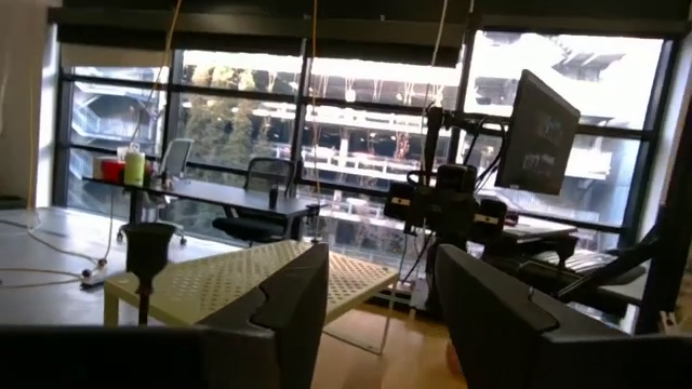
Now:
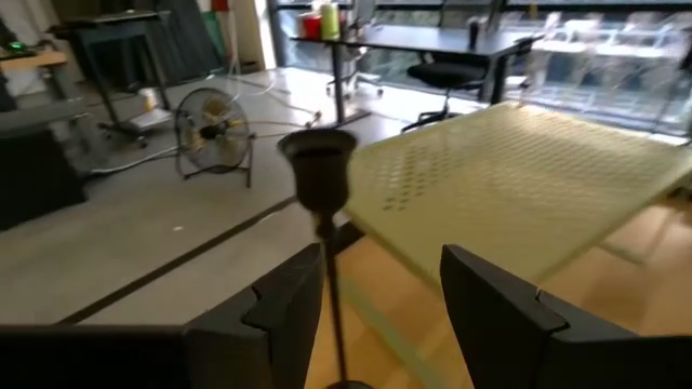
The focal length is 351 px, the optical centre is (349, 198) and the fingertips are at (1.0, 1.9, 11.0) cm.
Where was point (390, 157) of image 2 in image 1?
[198, 271]
